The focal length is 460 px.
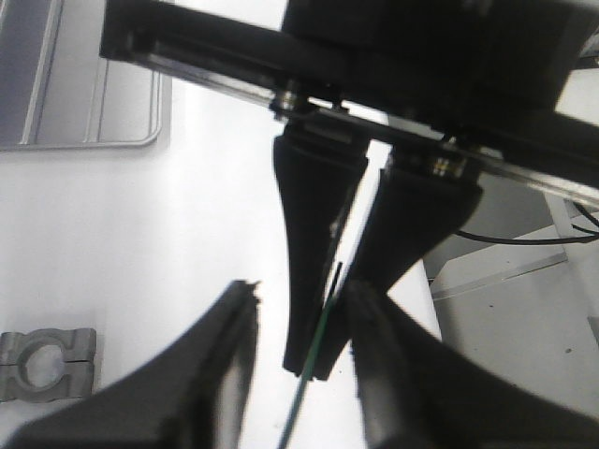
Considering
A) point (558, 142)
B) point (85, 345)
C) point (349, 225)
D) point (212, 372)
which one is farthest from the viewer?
point (349, 225)

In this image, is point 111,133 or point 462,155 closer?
point 462,155

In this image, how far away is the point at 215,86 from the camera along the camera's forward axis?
12.5 cm

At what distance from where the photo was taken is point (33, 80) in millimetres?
363

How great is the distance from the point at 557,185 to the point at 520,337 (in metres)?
0.586

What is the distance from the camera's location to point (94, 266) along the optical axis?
0.303 metres

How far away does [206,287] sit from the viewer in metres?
0.302

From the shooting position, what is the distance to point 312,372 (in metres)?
0.135

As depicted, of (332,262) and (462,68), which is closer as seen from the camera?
(462,68)

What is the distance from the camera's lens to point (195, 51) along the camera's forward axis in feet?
0.387

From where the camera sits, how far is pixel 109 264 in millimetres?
304

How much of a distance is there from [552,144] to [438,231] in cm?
3.2

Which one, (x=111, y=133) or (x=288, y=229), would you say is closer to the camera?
(x=288, y=229)

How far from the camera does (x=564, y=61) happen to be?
0.319 ft

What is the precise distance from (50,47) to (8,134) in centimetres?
8.9

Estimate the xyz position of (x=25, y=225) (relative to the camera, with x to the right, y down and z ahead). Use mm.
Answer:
(-185, 15, 311)

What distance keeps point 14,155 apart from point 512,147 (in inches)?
13.43

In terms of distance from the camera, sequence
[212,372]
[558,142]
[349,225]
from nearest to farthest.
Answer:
[212,372], [558,142], [349,225]

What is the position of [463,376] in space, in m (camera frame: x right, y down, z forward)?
(0.026, 0.028, 0.075)

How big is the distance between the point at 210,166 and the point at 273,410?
17.4cm

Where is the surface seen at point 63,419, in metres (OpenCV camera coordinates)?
(-0.032, 0.029, 0.063)

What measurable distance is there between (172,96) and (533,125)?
1.040 ft

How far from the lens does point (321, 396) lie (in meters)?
0.278
